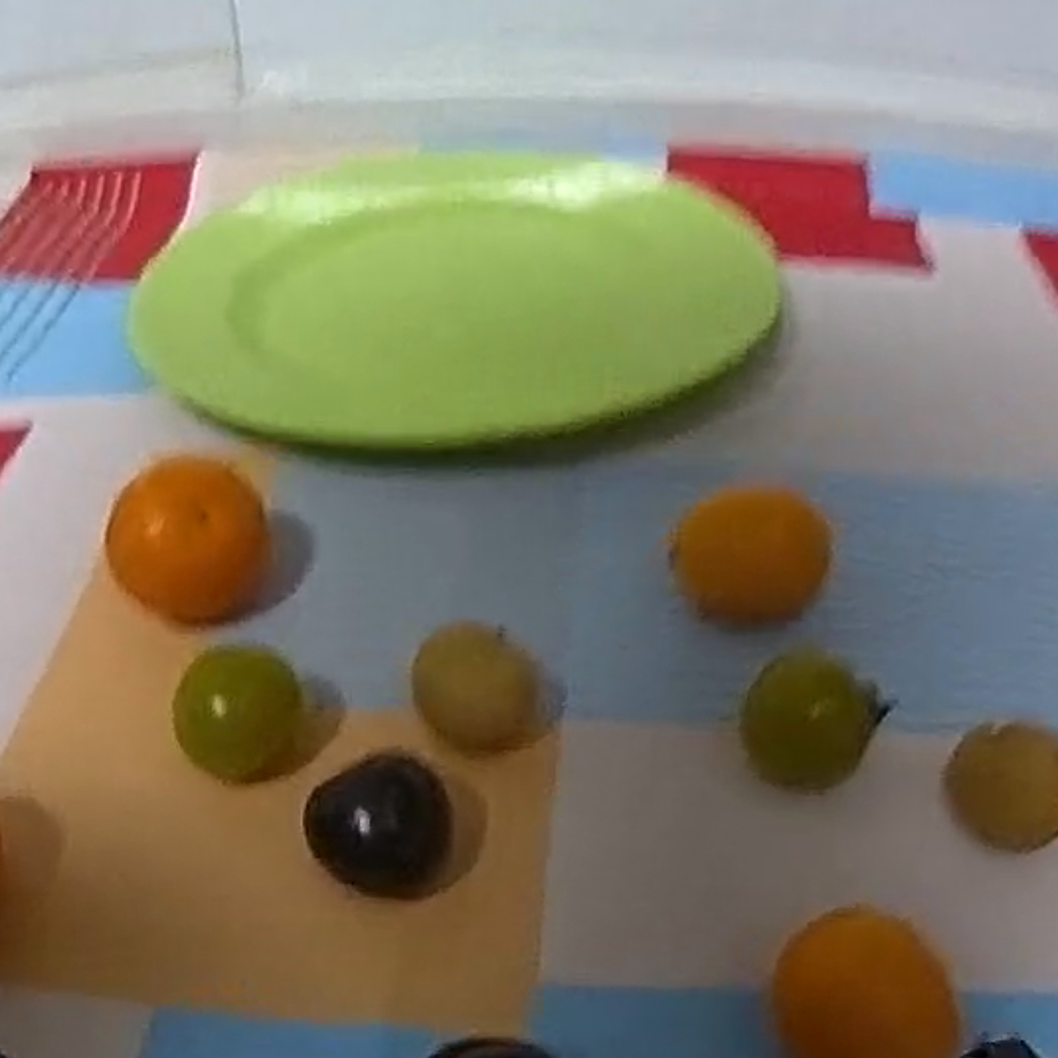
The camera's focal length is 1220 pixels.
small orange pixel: (861, 1001)
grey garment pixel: not in the image
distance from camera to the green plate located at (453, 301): 15.9 inches
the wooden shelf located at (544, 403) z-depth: can't see any wooden shelf
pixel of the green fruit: (240, 712)
